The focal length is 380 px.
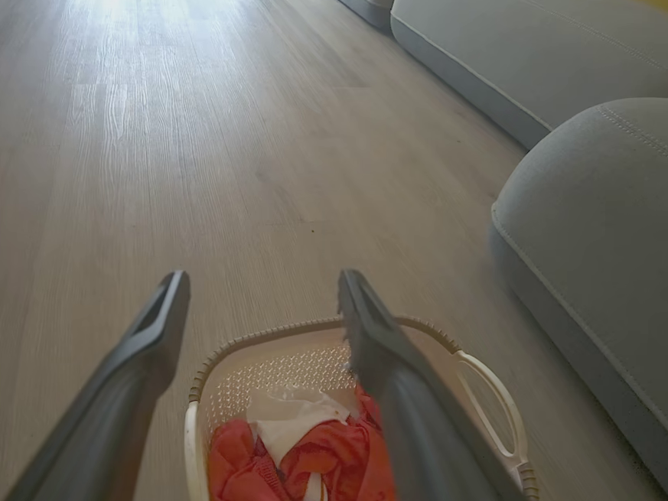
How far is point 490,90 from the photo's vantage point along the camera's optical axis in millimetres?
1179

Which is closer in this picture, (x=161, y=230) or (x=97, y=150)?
(x=161, y=230)

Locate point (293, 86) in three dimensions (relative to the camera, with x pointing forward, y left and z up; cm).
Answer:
(115.7, 12.8, 51.9)

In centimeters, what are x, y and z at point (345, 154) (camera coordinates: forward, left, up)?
(95.6, -2.7, 24.4)

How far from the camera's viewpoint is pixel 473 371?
0.420 meters

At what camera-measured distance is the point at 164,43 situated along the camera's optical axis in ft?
3.939

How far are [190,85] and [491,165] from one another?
0.876m

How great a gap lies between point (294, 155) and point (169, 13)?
3.537 feet

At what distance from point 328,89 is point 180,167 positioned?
617 mm

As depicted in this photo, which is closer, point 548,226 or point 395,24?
point 548,226

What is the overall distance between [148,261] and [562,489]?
67.1 centimetres

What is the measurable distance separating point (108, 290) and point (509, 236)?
65.0 cm

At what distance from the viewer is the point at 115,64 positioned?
1033 millimetres

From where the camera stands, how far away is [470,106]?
131.5cm

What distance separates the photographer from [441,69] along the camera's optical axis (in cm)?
135.8

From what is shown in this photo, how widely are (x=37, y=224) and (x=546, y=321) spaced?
86.6 cm

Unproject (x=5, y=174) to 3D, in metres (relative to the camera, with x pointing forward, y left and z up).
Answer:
(0.644, 0.652, 0.151)

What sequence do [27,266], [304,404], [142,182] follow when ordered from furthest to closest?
[142,182] > [27,266] > [304,404]

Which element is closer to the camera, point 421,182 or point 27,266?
point 27,266

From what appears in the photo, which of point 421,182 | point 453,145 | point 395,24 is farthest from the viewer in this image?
point 395,24

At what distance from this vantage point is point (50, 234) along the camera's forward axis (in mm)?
581

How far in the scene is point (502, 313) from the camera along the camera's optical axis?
709mm

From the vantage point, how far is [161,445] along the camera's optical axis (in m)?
0.424
